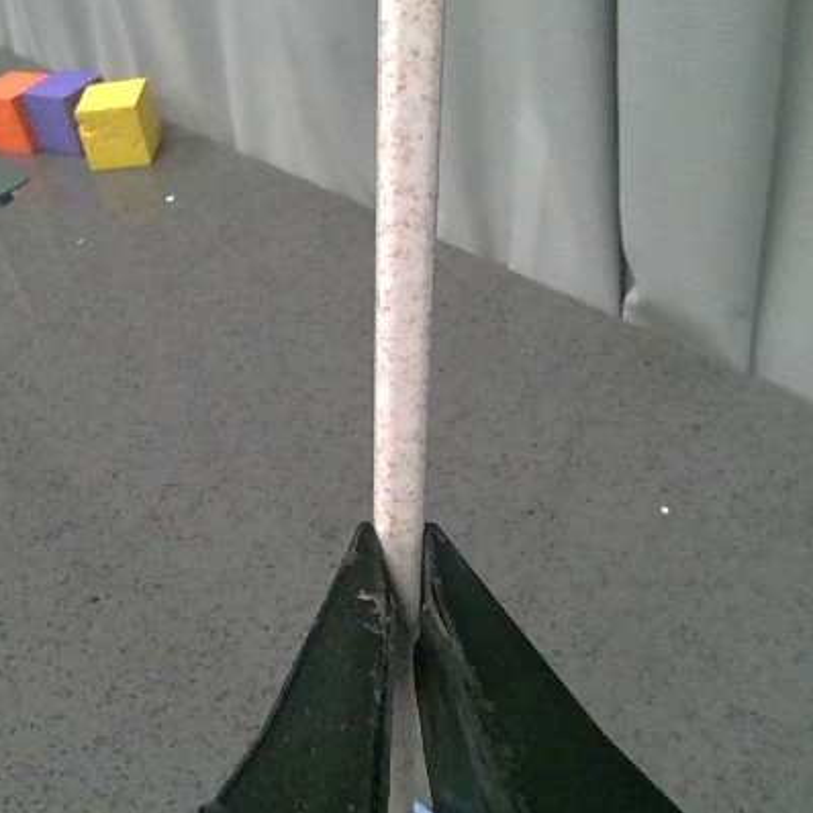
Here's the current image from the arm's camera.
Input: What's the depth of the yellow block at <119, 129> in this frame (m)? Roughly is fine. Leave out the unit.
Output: 0.75
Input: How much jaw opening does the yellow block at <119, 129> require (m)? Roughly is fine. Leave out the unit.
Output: 0.07
